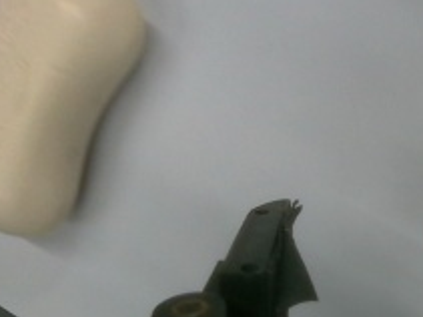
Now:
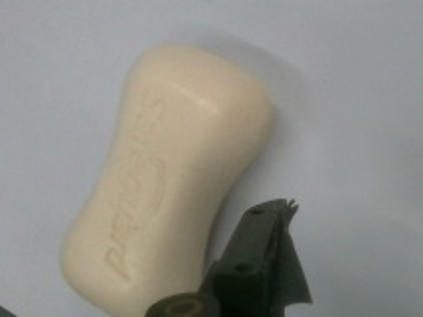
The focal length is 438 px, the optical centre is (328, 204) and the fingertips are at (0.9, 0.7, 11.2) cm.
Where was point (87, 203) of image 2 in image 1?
out of view
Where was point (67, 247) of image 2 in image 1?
out of view
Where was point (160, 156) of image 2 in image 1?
[25, 57]
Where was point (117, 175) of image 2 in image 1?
out of view
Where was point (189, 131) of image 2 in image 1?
[53, 32]
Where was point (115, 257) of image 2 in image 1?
out of view
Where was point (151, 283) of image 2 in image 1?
[16, 185]
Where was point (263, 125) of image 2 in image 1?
[135, 37]
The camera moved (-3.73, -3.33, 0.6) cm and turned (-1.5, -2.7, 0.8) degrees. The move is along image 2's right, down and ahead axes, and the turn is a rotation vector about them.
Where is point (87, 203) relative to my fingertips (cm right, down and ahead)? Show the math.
Match in image 1: out of view, so can't triangulate
Estimated depth ~ 14.0 cm
Right of the camera = (x - centre x) * depth / focal length = (87 - 328) * 14.0 / 438 = -7.7 cm
Down from the camera = (y - centre y) * depth / focal length = (203 - 204) * 14.0 / 438 = 0.0 cm
From the fingertips = (right, down, depth) - fingertips = (-7.7, 0.0, 14.0) - (0.9, 0.7, 11.2) = (-8.6, -0.7, 2.8) cm
Between the fingers? no
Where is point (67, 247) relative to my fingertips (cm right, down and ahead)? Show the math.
Match in image 1: out of view, so can't triangulate
Estimated depth ~ 14.0 cm
Right of the camera = (x - centre x) * depth / focal length = (67 - 328) * 14.0 / 438 = -8.3 cm
Down from the camera = (y - centre y) * depth / focal length = (247 - 204) * 14.0 / 438 = 1.4 cm
From the fingertips = (right, down, depth) - fingertips = (-8.3, 1.4, 14.0) - (0.9, 0.7, 11.2) = (-9.2, 0.7, 2.8) cm
Between the fingers? no
